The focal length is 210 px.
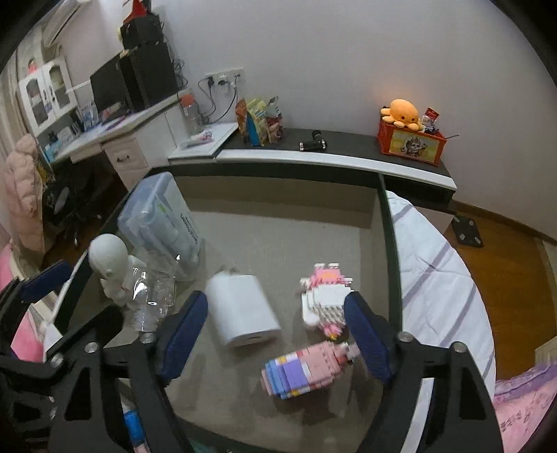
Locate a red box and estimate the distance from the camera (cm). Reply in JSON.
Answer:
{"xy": [412, 144], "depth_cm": 77.2}

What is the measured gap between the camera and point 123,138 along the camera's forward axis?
75.3 centimetres

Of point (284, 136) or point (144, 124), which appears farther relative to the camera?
point (284, 136)

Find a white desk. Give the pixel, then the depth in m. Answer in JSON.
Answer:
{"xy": [115, 139], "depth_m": 0.759}

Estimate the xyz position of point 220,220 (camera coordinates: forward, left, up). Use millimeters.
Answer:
(238, 61, 21)

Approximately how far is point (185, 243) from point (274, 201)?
10.7 cm

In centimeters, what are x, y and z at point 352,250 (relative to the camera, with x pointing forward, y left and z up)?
(19.6, -7.4, -1.1)

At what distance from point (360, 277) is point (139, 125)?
1078 millimetres

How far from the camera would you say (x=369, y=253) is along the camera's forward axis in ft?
0.616

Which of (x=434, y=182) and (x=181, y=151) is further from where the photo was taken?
(x=181, y=151)

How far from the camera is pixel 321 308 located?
136 mm

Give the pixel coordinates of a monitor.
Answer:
(110, 87)

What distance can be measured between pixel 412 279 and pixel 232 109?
4.170 feet

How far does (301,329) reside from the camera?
6.11 inches

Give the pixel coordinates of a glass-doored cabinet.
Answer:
(45, 94)

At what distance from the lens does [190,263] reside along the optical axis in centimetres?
18.4

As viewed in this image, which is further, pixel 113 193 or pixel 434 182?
pixel 113 193

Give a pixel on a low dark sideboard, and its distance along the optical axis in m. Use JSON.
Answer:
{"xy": [334, 150], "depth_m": 0.901}

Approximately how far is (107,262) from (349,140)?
43.11 inches

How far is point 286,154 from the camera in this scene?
0.903 meters

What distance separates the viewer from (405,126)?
2.370 ft

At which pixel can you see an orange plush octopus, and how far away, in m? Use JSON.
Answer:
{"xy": [400, 111], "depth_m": 0.692}

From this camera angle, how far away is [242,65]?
2.816 feet
